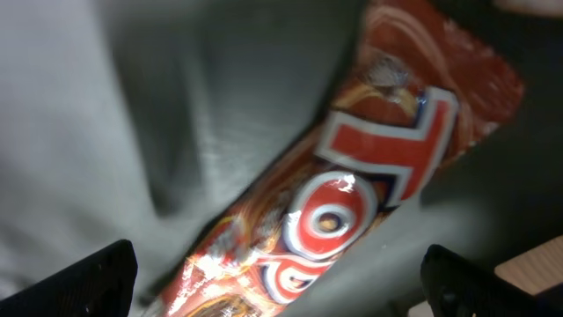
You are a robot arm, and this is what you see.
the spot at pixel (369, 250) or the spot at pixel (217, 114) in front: the spot at pixel (217, 114)
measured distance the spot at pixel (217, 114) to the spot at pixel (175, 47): 2.2 cm
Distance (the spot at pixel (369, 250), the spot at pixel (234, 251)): 5.4 cm
